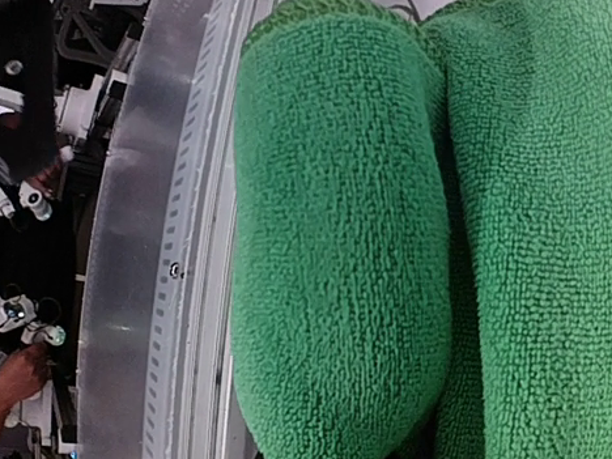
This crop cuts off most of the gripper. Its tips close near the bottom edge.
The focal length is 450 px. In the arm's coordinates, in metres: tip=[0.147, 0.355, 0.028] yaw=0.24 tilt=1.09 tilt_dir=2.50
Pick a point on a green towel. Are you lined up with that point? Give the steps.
Green towel: at (487, 233)
Spot straight below the gripper: (387, 443)
Offset right in the image ≈ 0.042 m
Offset up in the image ≈ 0.043 m
Image right, in the arm's axes = (cos(yaw), sin(yaw)) = (cos(0.24), sin(0.24)) = (0.971, 0.238)
Image up, in the arm's axes = (-sin(yaw), cos(yaw)) = (-0.238, 0.971)
Move = offset right · image right + offset up · image up = 0.042 · (0.971, 0.238) + 0.043 · (-0.238, 0.971) = (0.031, 0.052) m
New position = tip + move = (0.147, 0.355) + (0.031, 0.052) = (0.178, 0.407) m
Length of the move = √(0.031² + 0.052²) = 0.061 m
Lined up (within 0.02 m)? 0.061 ≥ 0.02, so no
